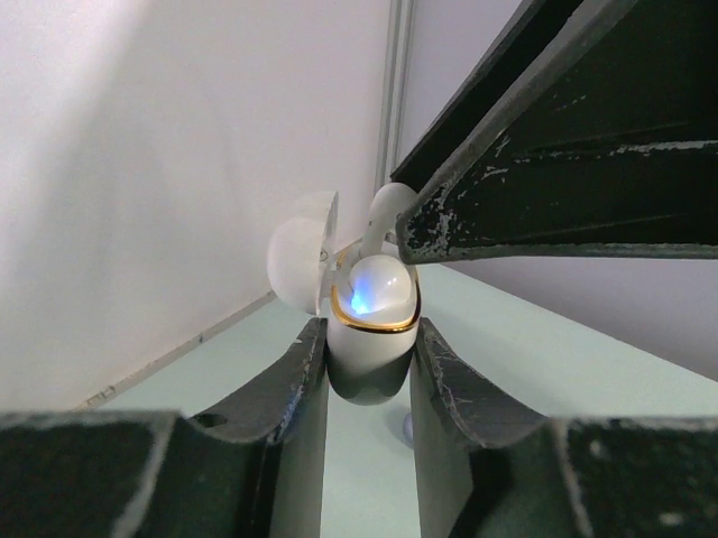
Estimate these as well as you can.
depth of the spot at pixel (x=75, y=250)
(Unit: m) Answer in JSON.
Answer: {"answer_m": 0.498}
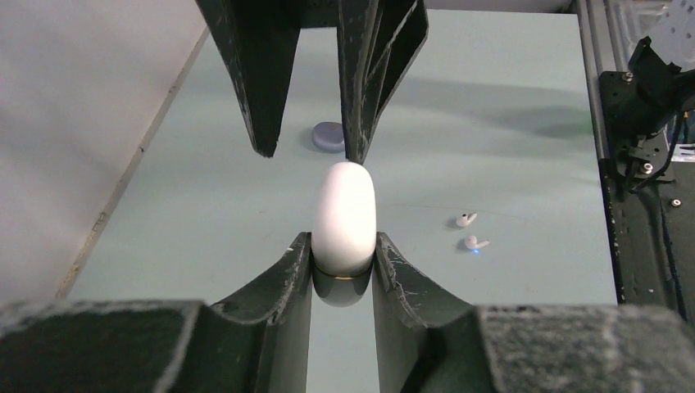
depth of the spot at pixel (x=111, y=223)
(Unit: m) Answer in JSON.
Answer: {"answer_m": 0.535}
